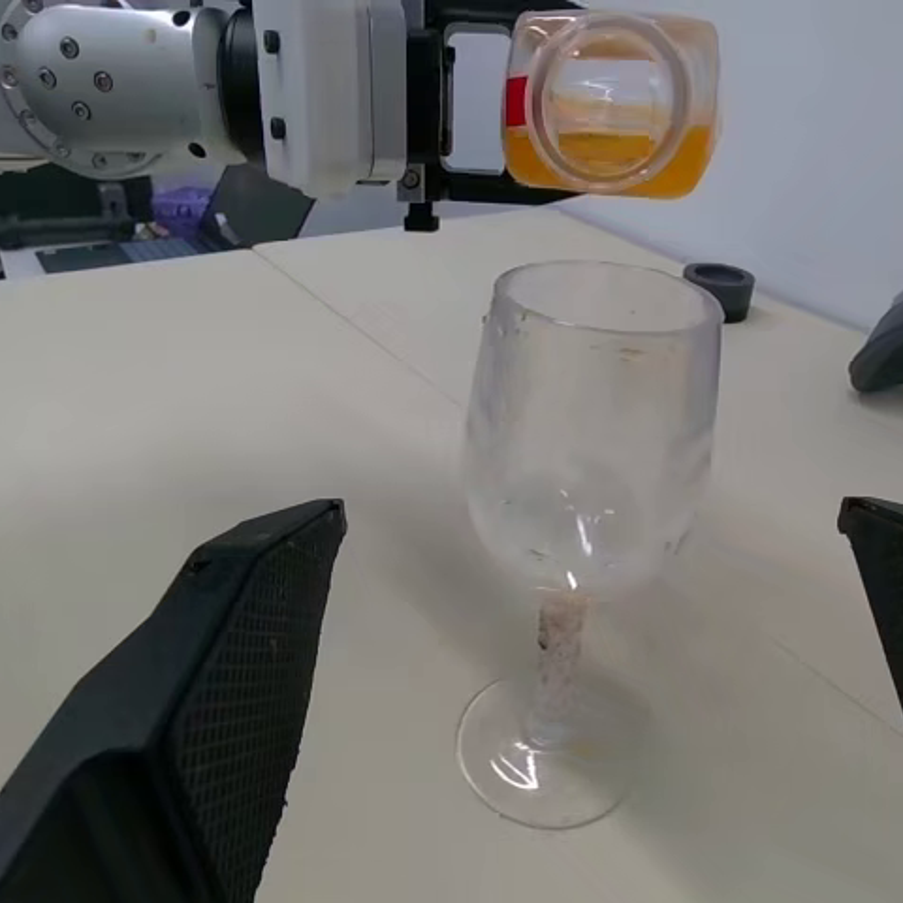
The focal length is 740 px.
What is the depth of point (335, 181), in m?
0.221
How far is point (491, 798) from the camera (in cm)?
25.2
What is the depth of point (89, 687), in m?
0.061
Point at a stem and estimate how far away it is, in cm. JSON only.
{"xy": [563, 612], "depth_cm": 22.4}
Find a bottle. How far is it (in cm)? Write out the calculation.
Position in the image: (610, 102)
Edges: (507, 96), (717, 110)
Apparent size = sqrt((717 - 507)^2 + (110 - 96)^2) = 210 px
True size: about 5.7 cm
Depth = focal length * true size / apparent size = 740 * 5.7 / 210 = 20.1 cm
